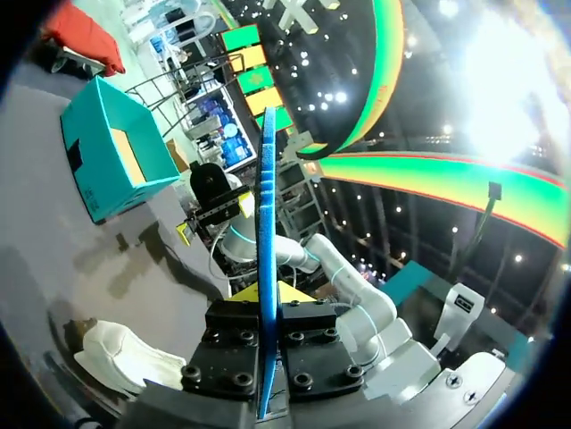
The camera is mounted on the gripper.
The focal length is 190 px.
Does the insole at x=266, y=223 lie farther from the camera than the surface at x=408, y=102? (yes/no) No.
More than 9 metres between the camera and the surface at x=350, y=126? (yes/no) No.
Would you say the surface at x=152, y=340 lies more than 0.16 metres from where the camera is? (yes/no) Yes.
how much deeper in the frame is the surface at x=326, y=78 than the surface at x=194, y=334 That's about 4.01 metres.
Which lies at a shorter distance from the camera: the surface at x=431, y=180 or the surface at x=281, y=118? the surface at x=431, y=180
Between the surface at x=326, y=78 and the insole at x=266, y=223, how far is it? Best guess: 6.08 metres.
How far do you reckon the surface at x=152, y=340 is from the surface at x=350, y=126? I get 5.85 metres.
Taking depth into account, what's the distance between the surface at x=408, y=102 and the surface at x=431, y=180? Looks like 1.83 metres.
